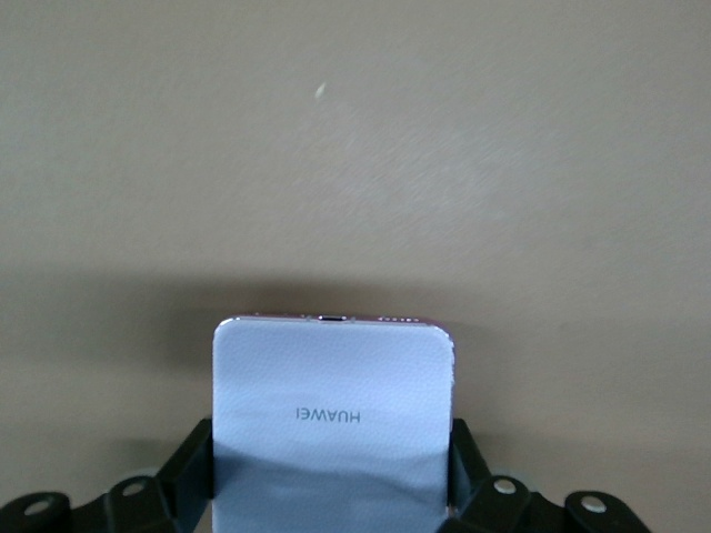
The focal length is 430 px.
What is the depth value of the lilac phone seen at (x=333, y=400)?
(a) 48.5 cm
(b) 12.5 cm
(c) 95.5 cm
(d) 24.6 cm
b
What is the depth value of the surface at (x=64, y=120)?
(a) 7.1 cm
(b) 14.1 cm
b
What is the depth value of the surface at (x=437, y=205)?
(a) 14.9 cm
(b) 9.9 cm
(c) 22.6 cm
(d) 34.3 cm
a
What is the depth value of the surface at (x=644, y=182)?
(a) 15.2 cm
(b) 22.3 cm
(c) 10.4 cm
a
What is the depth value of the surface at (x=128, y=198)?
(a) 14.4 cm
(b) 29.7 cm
a
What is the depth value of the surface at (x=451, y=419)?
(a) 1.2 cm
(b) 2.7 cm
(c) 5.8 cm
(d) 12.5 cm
d
